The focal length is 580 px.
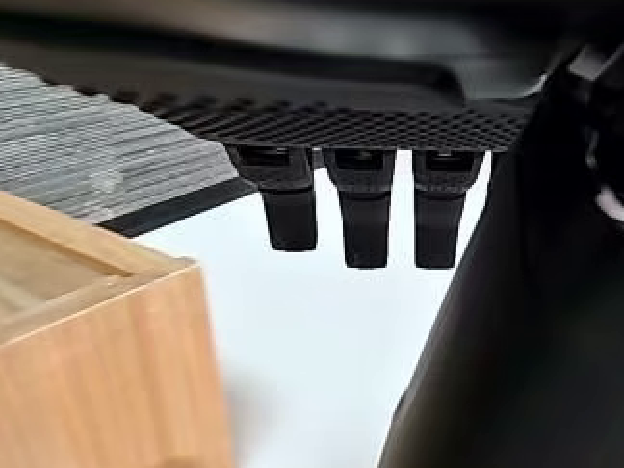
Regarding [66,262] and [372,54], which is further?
[66,262]

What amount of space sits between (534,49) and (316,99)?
2.4cm

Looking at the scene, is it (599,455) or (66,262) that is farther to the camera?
(66,262)

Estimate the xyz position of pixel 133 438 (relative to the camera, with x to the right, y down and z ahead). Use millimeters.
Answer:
(-86, 102, 310)

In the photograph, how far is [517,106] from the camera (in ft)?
0.218

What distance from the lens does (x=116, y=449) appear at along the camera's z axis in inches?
12.07

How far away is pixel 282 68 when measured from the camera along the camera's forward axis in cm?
5.8

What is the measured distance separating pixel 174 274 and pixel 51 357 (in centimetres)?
6.1

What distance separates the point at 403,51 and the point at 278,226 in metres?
0.124

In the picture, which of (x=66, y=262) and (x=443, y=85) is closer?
(x=443, y=85)

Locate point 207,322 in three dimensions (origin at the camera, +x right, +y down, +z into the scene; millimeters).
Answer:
(-53, 47, 321)

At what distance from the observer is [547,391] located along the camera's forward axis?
48 mm

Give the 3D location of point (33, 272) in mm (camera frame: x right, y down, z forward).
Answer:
(-128, 19, 308)

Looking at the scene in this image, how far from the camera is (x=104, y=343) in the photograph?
0.960 ft

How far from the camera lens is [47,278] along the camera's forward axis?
11.83 inches

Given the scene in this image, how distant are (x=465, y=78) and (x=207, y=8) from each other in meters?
0.024

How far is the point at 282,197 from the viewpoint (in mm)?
166

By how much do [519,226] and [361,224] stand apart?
125 millimetres

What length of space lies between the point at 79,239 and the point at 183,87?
0.286 meters

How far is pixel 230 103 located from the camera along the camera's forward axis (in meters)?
0.070

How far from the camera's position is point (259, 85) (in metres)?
0.061
